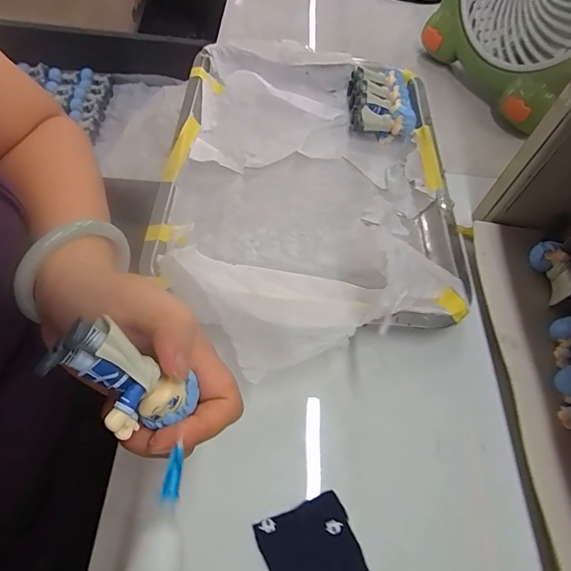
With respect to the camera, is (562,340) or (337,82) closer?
(562,340)

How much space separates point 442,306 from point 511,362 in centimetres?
6.5

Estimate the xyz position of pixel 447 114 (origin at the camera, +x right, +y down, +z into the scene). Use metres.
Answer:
(0.203, -0.214, 0.509)

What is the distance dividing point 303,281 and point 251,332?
0.079 metres

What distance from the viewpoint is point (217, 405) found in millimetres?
179

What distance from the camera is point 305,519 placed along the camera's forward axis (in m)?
0.253

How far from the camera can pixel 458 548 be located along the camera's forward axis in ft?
1.167

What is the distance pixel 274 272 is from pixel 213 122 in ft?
0.616

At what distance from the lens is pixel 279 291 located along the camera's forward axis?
0.316 meters

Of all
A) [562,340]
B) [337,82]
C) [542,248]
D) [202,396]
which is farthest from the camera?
[337,82]

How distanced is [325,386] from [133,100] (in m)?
0.795

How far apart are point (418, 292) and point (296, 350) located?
4.02 inches

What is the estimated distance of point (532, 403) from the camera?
0.291m

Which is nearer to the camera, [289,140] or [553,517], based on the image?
[553,517]

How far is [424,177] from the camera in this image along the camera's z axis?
1.293 ft

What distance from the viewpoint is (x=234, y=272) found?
32.8 centimetres

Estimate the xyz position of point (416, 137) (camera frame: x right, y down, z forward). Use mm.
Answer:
(138, -156, 427)

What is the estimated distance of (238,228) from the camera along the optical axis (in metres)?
0.358

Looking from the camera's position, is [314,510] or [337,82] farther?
[337,82]

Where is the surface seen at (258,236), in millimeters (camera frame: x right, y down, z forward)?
(-24, -43, 358)

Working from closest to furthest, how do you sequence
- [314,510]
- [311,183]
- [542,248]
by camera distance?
[314,510]
[542,248]
[311,183]

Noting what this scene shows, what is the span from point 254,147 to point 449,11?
0.958 feet

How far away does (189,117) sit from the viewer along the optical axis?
0.394m
